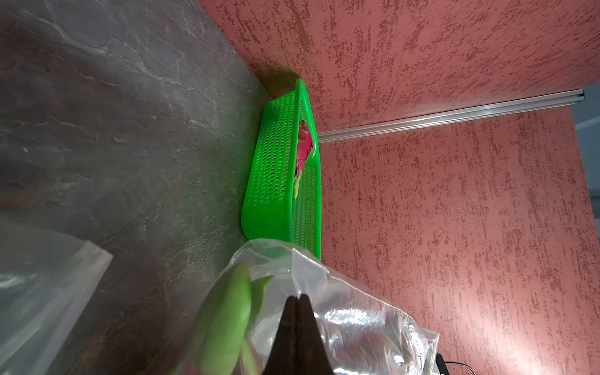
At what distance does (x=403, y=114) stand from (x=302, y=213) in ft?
1.739

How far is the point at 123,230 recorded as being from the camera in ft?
0.549

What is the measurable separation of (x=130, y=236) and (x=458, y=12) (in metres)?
0.527

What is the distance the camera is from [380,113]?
734mm

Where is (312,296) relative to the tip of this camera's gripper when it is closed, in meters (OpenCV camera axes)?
(0.008, 0.009, 0.026)

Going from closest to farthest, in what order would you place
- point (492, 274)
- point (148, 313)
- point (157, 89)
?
point (148, 313)
point (157, 89)
point (492, 274)

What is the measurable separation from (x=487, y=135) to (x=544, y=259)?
427mm

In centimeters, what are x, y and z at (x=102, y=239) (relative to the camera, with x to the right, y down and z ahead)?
(-14.2, 3.6, 15.2)

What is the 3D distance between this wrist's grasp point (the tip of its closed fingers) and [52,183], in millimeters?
163

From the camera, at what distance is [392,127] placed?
82.1cm

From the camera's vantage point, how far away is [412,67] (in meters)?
0.476

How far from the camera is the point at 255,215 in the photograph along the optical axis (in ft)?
1.051

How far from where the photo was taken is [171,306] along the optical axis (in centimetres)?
20.4

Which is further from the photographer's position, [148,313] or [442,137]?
[442,137]

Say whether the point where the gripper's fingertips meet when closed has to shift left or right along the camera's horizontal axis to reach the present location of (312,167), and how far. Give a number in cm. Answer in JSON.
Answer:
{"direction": "right", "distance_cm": 4.3}

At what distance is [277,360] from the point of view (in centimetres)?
6.2

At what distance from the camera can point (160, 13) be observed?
0.728 feet

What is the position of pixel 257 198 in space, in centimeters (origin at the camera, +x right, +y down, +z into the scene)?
(-6.5, 1.8, 33.1)

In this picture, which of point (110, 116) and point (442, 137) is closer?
point (110, 116)

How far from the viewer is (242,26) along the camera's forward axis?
1.123 ft

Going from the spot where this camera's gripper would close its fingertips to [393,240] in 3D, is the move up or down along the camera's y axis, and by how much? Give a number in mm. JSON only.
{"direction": "down", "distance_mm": 144}

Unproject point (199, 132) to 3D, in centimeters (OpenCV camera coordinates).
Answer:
(-12.5, -6.3, 26.6)

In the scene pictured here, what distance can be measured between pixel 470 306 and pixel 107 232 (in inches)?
39.57

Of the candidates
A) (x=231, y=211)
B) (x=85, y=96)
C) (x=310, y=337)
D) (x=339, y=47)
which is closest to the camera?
(x=310, y=337)

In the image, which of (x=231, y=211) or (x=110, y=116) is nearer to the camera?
(x=110, y=116)

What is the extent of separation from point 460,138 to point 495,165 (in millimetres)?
142

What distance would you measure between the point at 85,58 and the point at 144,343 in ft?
0.696
